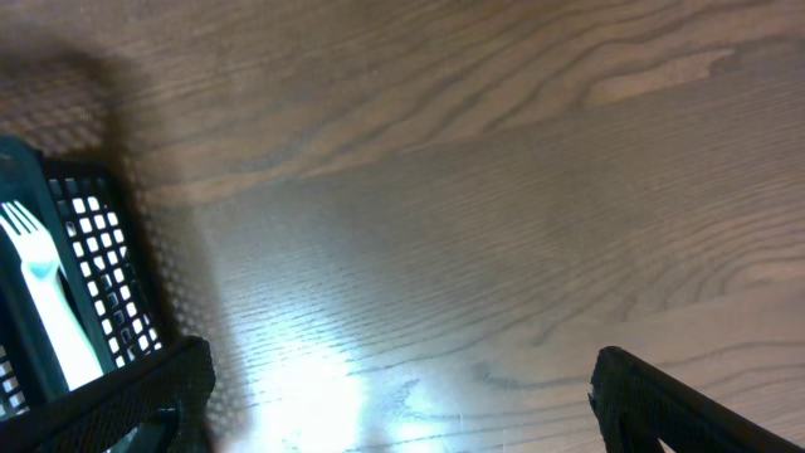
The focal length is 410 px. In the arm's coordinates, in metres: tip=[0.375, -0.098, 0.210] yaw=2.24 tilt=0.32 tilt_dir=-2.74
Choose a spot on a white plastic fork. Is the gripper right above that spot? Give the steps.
White plastic fork: pixel (29, 234)
Spot straight below the gripper: (374, 236)
Offset right in the picture ≈ -0.239 m
Offset up in the picture ≈ 0.004 m
Picture right, in the arm's axes = (cos(yaw), sin(yaw)) = (cos(2.24), sin(2.24)) = (-0.620, 0.784)
Picture up, in the arm's axes = (-sin(yaw), cos(yaw)) = (-0.784, -0.620)
Move = offset right × picture right + offset up × picture up = -0.239 × (-0.620, 0.784) + 0.004 × (-0.784, -0.620) = (0.145, -0.190) m
Goal = tip + move = (0.375, -0.098) + (0.145, -0.190) = (0.520, -0.288) m
Length of the move = √(0.145² + (-0.190)²) = 0.239 m
Lined up (within 0.02 m)? 0.239 ≥ 0.02, so no
